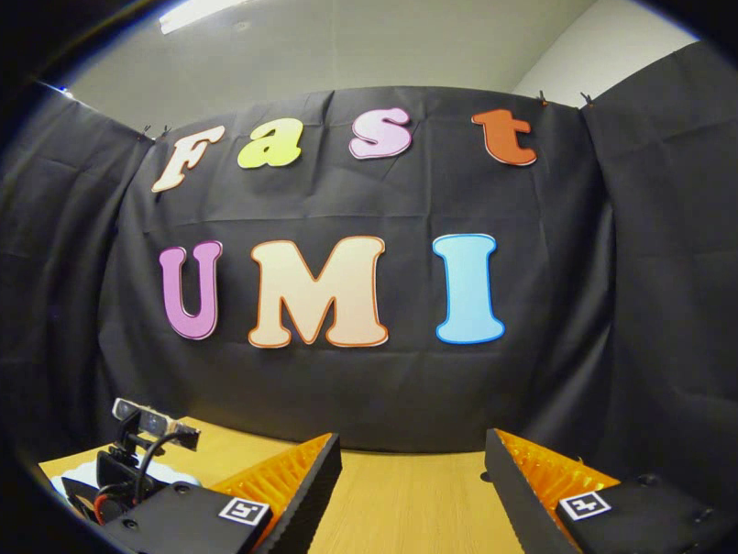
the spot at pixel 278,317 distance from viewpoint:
78.0 centimeters
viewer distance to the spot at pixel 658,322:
48.9 centimeters
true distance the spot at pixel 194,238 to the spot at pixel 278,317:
44.6 centimeters
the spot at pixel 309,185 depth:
87.7 centimeters
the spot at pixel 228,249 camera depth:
84.0 centimeters
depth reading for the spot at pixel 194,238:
86.4 centimeters
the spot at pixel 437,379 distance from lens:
73.7 centimeters
